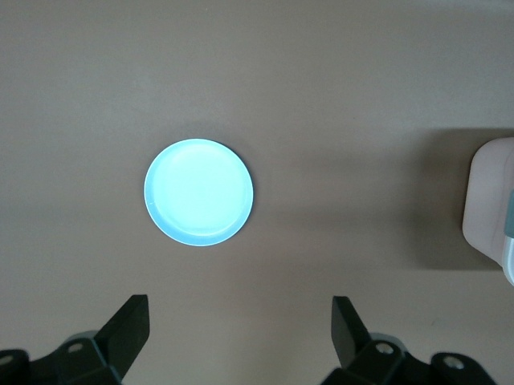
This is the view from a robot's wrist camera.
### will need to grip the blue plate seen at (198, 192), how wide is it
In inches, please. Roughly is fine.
7 inches

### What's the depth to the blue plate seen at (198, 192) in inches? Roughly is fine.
It's 21 inches away.

